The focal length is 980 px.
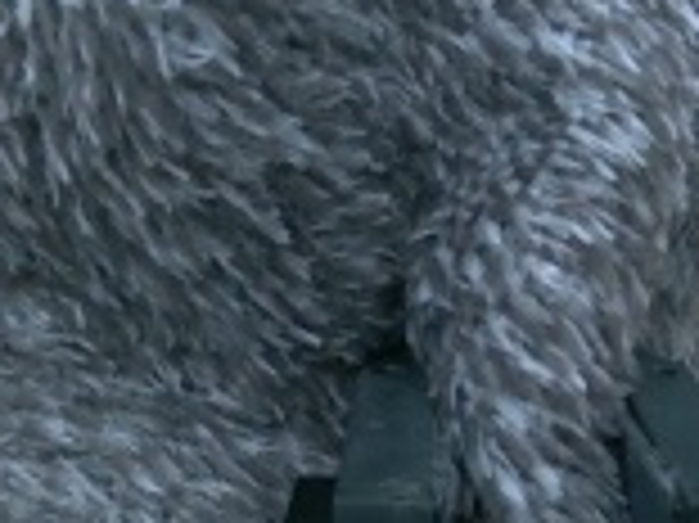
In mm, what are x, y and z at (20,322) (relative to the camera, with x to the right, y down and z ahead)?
(-33, 6, 103)

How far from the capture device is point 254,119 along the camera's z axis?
96mm

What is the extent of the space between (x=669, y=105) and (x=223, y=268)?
46mm

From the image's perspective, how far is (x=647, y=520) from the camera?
7.7 cm

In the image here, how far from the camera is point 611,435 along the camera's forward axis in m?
0.084

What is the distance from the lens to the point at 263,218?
9.8cm

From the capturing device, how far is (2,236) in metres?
0.101

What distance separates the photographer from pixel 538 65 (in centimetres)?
9.4

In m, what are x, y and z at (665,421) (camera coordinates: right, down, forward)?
(0.027, 0.014, 0.082)

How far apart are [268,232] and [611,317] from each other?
34 millimetres

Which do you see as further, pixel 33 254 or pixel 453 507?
pixel 33 254

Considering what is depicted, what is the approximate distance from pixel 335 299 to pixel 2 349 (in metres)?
0.034

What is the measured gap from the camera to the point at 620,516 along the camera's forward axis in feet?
0.269

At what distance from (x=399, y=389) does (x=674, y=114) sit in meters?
0.037

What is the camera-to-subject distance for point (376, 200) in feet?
0.321

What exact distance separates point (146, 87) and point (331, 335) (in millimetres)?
30

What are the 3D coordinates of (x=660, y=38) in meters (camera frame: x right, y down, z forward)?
(0.030, -0.021, 0.095)

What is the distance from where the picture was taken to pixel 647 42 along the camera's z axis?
0.094 meters

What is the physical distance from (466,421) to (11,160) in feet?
0.167
